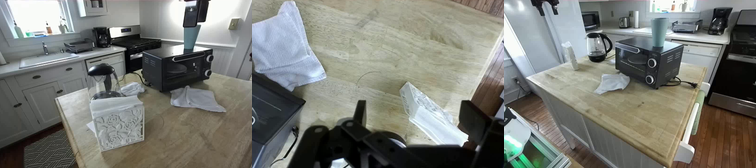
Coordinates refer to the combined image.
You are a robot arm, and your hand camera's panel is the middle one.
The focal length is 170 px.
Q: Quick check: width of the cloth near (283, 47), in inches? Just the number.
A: 6.7
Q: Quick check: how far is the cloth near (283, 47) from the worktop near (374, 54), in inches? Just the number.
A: 10.1
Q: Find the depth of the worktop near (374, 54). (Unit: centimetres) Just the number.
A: 51.4
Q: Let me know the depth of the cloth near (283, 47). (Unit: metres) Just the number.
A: 0.489
